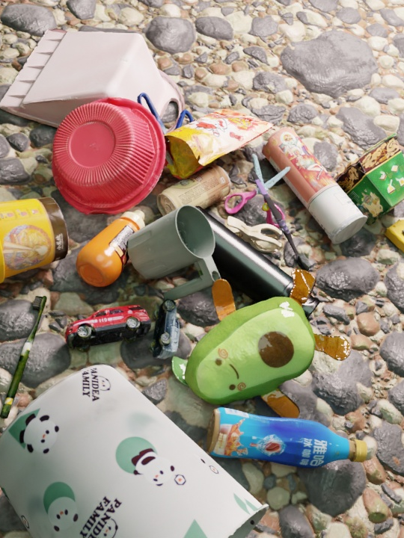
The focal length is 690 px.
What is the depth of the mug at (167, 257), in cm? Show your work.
Edges: (134, 268), (213, 230)
Real span ~ 12.9 cm
Span in the image = sqrt((213 - 134)**2 + (268 - 230)**2) = 88 px
Distance = focal length * real span / span in the image = 690 * 12.9 / 88 = 101.1 cm
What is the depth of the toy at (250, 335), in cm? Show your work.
Edges: (174, 358), (347, 357)
Real span ~ 24.4 cm
Span in the image = sqrt((347 - 174)**2 + (358 - 357)**2) = 173 px
Distance = focal length * real span / span in the image = 690 * 24.4 / 173 = 97.3 cm
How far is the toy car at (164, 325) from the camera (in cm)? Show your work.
Edges: (171, 299), (163, 359)
Real span ~ 8.8 cm
Span in the image = sqrt((171 - 163)**2 + (359 - 299)**2) = 61 px
Distance = focal length * real span / span in the image = 690 * 8.8 / 61 = 99.5 cm
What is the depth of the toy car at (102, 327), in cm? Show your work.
Edges: (65, 335), (150, 318)
Real span ~ 12.3 cm
Span in the image = sqrt((150 - 65)**2 + (335 - 318)**2) = 87 px
Distance = focal length * real span / span in the image = 690 * 12.3 / 87 = 97.6 cm
